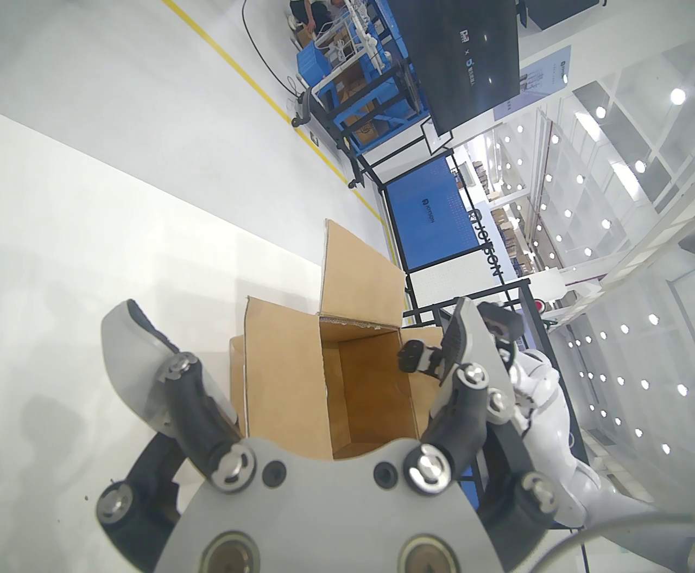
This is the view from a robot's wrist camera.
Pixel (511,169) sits 4.6 metres from the camera.
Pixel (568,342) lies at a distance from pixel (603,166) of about 3.2 metres.
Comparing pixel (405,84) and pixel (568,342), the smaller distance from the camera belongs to pixel (405,84).
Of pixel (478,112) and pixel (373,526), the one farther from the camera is pixel (478,112).
